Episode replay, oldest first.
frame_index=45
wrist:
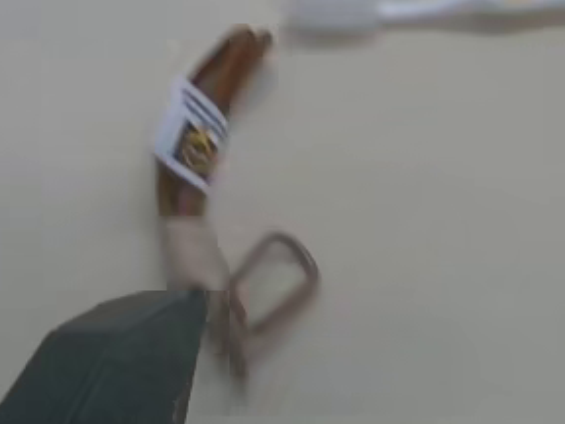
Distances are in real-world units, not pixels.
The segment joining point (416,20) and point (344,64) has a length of 0.036 m.
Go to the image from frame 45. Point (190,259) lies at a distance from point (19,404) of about 0.168 m.
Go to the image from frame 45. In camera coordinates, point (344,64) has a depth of 0.293 m.
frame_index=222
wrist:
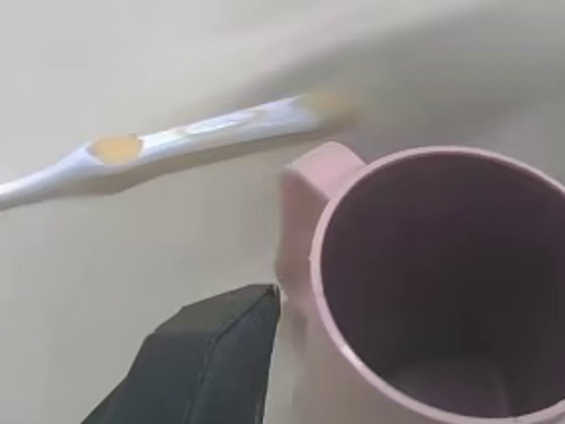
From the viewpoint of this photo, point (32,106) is 0.341 m away.
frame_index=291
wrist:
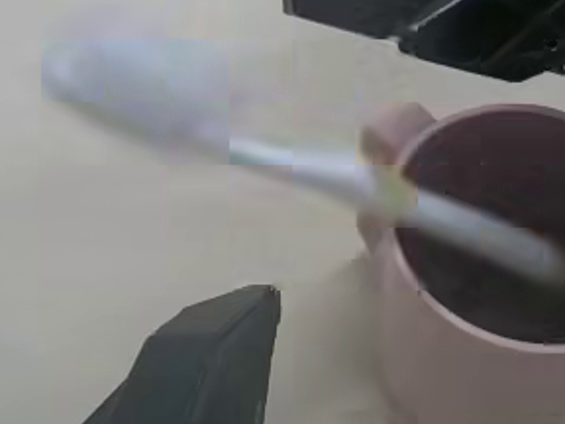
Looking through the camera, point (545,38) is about 0.168 m away.
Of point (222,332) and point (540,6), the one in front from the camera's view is point (222,332).
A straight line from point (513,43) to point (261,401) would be 0.107 m long.
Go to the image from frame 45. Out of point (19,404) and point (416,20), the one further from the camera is point (416,20).
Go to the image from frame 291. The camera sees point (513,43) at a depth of 0.166 m.
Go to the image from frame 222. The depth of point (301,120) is 0.334 m.
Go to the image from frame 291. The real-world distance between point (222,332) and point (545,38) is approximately 0.119 m.
